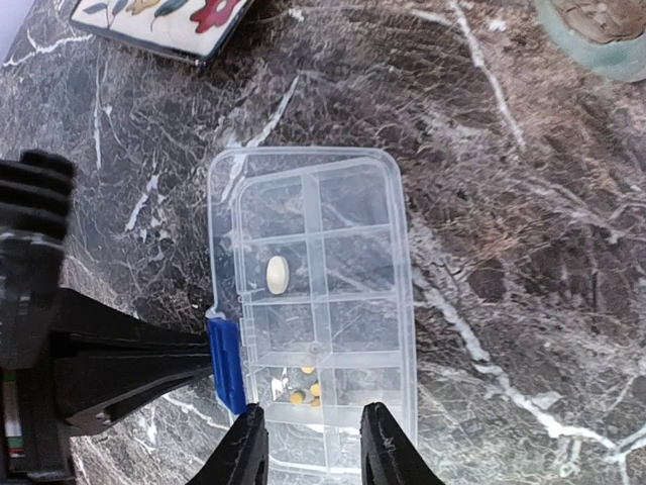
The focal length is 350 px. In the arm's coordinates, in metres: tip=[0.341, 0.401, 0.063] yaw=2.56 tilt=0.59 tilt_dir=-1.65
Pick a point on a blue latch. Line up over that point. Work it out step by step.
Blue latch: pixel (227, 359)
Where the gripper would land: (350, 372)
Offset right in the picture: about -0.033 m
Offset up in the picture: about 0.014 m
Picture right, in the arm's axes = (cos(yaw), sin(yaw)) = (cos(2.56), sin(2.56)) = (-0.836, 0.549)
Picture up, in the arm's axes = (-sin(yaw), cos(yaw)) = (-0.549, -0.836)
Move = offset right * picture right + offset up * picture up = -0.033 * (-0.836, 0.549) + 0.014 * (-0.549, -0.836) = (0.020, -0.030) m
Goal = tip + move = (0.341, 0.401) + (0.020, -0.030) = (0.361, 0.371) m
Length of the move = sqrt(0.020^2 + (-0.030)^2) = 0.036 m
Already lined up (within 0.02 m)? 0.036 >= 0.02, so no
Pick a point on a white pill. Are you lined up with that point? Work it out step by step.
White pill: pixel (279, 267)
Where the gripper would land: (350, 372)
Offset right in the picture: about -0.032 m
Offset up in the picture: about 0.045 m
Picture right, in the arm's axes = (cos(yaw), sin(yaw)) = (cos(2.56), sin(2.56)) = (-0.836, 0.549)
Picture up, in the arm's axes = (-sin(yaw), cos(yaw)) = (-0.549, -0.836)
Move = offset right * picture right + offset up * picture up = -0.032 * (-0.836, 0.549) + 0.045 * (-0.549, -0.836) = (0.002, -0.055) m
Goal = tip + move = (0.341, 0.401) + (0.002, -0.055) = (0.343, 0.346) m
Length of the move = sqrt(0.002^2 + (-0.055)^2) = 0.055 m
Lined up (within 0.02 m)? 0.055 >= 0.02, so no
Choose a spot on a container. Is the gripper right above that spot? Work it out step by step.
Container: pixel (319, 207)
Where the gripper would land: (350, 372)
Offset right in the picture: about -0.014 m
Offset up in the picture: about 0.070 m
Picture right, in the arm's axes = (cos(yaw), sin(yaw)) = (cos(2.56), sin(2.56)) = (-0.836, 0.549)
Picture up, in the arm's axes = (-sin(yaw), cos(yaw)) = (-0.549, -0.836)
Move = offset right * picture right + offset up * picture up = -0.014 * (-0.836, 0.549) + 0.070 * (-0.549, -0.836) = (-0.027, -0.066) m
Goal = tip + move = (0.341, 0.401) + (-0.027, -0.066) = (0.314, 0.335) m
Length of the move = sqrt((-0.027)^2 + (-0.066)^2) = 0.071 m
Lined up (within 0.02 m)? 0.071 >= 0.02, so no
